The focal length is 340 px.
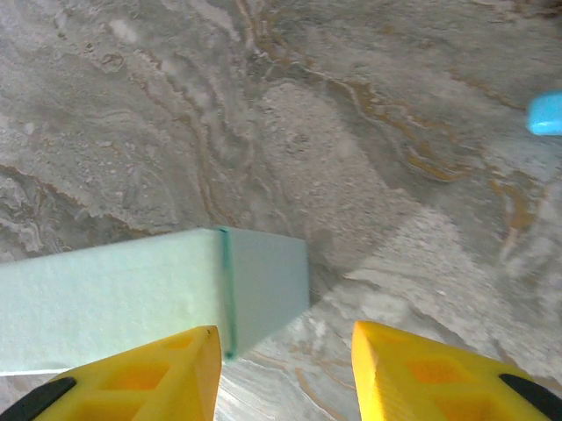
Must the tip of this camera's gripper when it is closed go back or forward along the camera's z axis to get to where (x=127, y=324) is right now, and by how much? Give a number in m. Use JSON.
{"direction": "forward", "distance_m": 0.017}

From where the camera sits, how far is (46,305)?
0.122m

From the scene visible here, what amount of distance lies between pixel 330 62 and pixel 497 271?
150 millimetres

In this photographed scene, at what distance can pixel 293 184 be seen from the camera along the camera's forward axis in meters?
0.209

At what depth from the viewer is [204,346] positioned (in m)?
0.079

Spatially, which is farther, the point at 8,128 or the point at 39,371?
the point at 8,128

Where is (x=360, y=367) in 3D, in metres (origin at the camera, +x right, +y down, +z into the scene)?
(0.020, 0.039, 0.086)

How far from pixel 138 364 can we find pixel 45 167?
0.874 feet

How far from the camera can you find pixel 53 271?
12.3cm

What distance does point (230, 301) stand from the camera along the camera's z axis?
0.105 meters

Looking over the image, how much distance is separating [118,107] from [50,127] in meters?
0.068

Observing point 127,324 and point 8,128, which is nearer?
point 127,324

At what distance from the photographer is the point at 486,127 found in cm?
18.0

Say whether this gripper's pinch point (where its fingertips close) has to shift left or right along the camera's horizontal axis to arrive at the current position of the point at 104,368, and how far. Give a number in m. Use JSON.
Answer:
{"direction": "left", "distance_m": 0.037}

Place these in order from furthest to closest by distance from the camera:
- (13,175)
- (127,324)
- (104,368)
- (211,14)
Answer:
(13,175), (211,14), (127,324), (104,368)

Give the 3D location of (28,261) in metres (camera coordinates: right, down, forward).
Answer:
(-0.096, 0.019, 0.128)

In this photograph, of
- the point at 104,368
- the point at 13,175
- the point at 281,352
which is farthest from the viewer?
the point at 13,175

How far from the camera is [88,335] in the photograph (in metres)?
0.115

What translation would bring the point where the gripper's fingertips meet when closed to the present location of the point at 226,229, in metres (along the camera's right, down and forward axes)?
(-0.019, -0.030, 0.016)

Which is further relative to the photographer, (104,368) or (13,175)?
(13,175)

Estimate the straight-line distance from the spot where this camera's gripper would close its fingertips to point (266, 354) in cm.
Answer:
12.0

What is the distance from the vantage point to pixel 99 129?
260 millimetres

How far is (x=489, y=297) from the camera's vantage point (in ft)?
0.562

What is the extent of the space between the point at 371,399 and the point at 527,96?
0.583 feet

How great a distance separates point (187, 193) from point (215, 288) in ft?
0.456

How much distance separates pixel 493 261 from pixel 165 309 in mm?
158

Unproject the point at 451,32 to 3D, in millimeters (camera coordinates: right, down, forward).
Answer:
(95, -101, 191)
